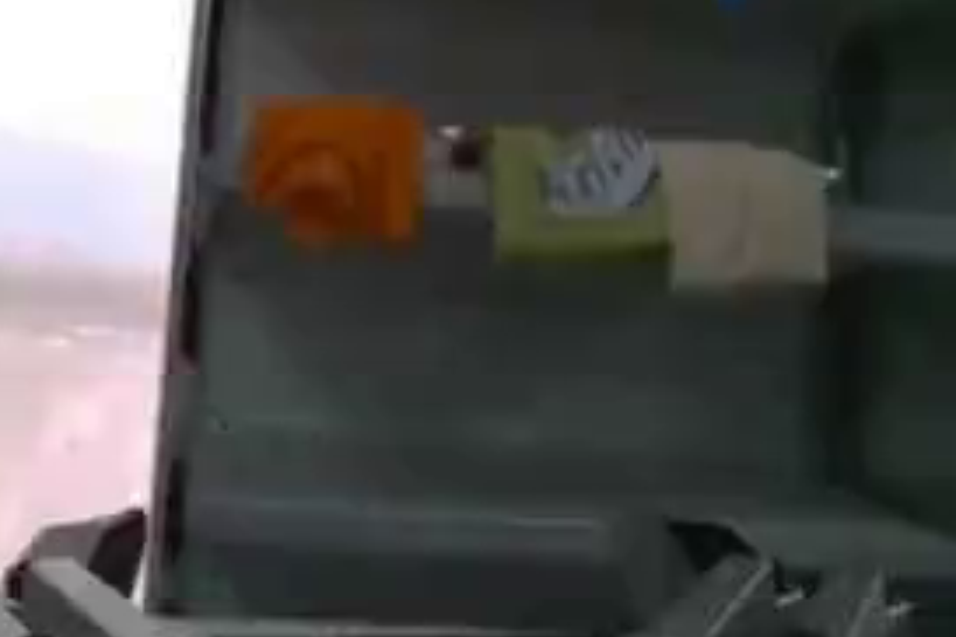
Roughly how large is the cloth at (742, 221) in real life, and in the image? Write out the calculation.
True span ≈ 15.8 cm
Edge pixels: (742, 145), (742, 288)
Span in the image = 288 - 145 = 143 px
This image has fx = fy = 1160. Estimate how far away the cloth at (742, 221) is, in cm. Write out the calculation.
Distance from the camera = focal length * true span / span in the image = 1160 * 15.8 / 143 = 128.2 cm
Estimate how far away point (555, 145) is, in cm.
123.8
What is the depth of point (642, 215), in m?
1.227
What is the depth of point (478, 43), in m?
1.620
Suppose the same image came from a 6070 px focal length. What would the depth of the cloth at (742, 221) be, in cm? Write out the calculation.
Distance from the camera = focal length * true span / span in the image = 6070 * 15.8 / 143 = 670.7 cm
